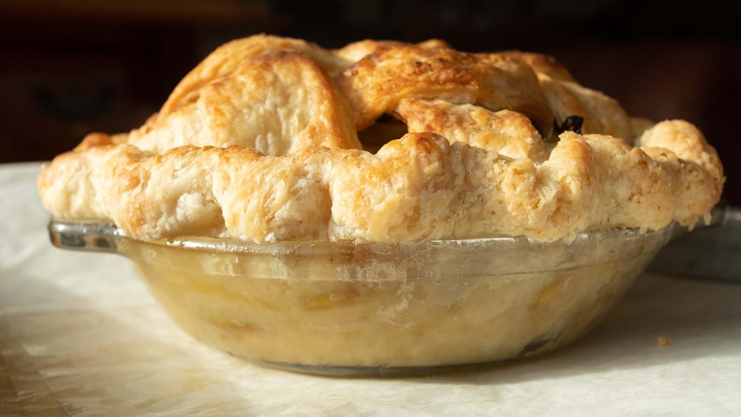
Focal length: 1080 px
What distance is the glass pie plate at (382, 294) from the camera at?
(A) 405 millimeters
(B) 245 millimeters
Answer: (A)
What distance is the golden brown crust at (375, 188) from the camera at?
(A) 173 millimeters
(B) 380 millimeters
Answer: (B)
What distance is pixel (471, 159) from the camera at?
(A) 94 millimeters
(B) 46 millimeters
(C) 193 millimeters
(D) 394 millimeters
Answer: (D)
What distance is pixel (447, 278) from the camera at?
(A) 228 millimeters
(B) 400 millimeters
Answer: (B)
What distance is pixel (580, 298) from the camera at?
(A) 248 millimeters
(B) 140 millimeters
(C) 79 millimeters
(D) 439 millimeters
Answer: (D)
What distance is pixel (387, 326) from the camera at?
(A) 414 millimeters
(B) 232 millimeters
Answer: (A)
